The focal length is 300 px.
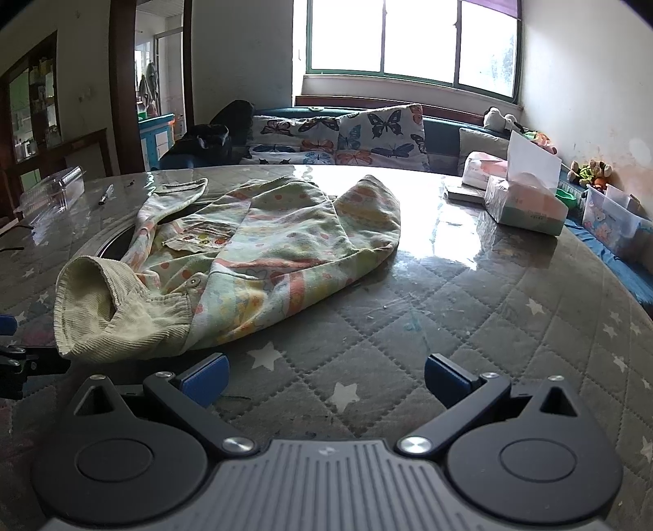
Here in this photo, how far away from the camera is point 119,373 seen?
0.577 ft

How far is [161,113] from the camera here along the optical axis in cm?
329.9

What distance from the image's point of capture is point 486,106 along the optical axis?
7.245 ft

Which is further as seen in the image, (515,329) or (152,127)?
(152,127)

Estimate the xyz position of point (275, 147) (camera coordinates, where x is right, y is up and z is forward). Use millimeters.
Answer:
(-322, 859, 1759)

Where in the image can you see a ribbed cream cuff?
(101,311)

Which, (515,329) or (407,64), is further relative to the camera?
(407,64)

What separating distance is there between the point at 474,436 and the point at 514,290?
0.873 feet

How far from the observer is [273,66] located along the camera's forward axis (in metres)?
1.726

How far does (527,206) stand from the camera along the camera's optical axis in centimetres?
37.0

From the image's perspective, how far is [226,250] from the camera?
10.86 inches

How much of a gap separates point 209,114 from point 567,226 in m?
2.507

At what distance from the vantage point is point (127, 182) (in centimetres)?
57.7

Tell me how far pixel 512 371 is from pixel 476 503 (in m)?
0.185

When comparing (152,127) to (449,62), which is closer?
(449,62)

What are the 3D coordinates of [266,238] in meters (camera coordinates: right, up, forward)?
(-0.063, 0.048, 0.316)

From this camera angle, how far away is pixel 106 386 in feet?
0.231

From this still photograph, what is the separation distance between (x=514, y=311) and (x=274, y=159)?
1.739 meters
